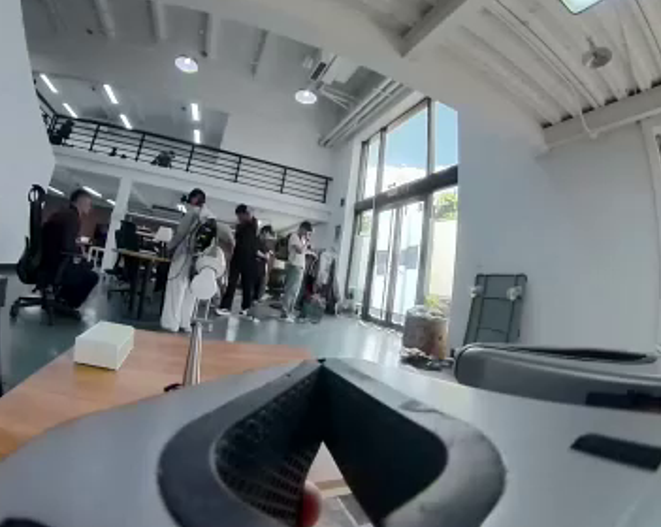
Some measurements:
| the spot at column 155, row 25 distance from viewpoint (m) | 4.20 |
| the spot at column 208, row 234 depth value (m) | 2.66 |
| depth diff the spot at column 358, row 170 - the spot at column 501, row 290 (m) | 3.74 |
| the spot at column 296, row 151 distance to camera (m) | 6.85 |
